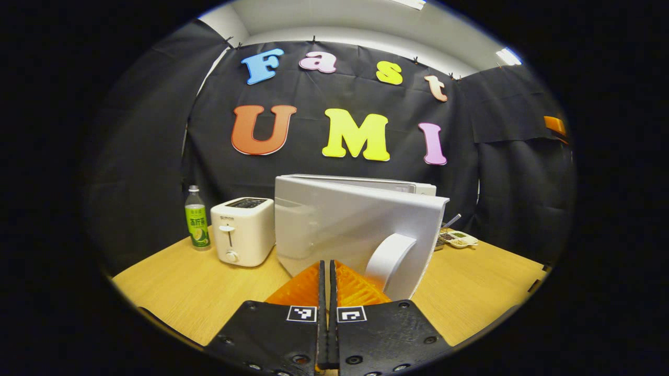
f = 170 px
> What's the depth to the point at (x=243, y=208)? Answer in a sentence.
The camera's distance to the point at (x=243, y=208) comes out to 34 cm.
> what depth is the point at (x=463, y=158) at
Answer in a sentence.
From the lens, the point at (x=463, y=158) is about 80 cm away.
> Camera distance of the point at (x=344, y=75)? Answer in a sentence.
The camera is separated from the point at (x=344, y=75) by 71 cm.
